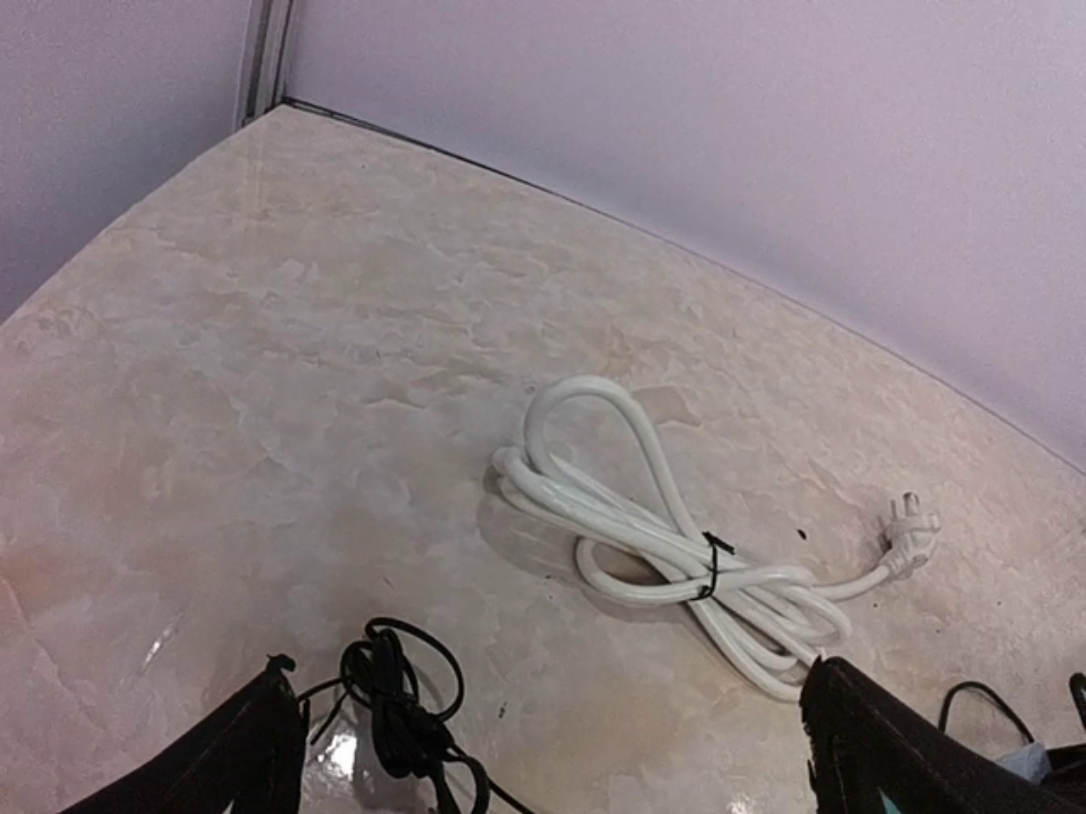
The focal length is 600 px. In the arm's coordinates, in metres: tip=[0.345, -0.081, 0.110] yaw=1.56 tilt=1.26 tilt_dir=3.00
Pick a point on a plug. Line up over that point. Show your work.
Plug: at (910, 533)
Where the gripper would land: (431, 781)
Gap right in the picture ≈ 0.256 m
Gap up in the picture ≈ 0.126 m
Picture right, in the arm's axes = (cos(yaw), sin(yaw)) = (cos(1.56), sin(1.56)) = (0.011, 1.000)
Picture up, in the arm's axes = (-sin(yaw), cos(yaw)) = (-1.000, 0.011)
Move = gap right × picture right + gap up × picture up = 0.256 × (0.011, 1.000) + 0.126 × (-1.000, 0.011) = (-0.123, 0.257) m
Goal = tip + move = (0.345, -0.081) + (-0.123, 0.257) = (0.222, 0.176) m
Length of the move = √((-0.123)² + 0.257²) = 0.285 m
Lined up to begin with (within 0.02 m)? 0.285 ≥ 0.02, so no
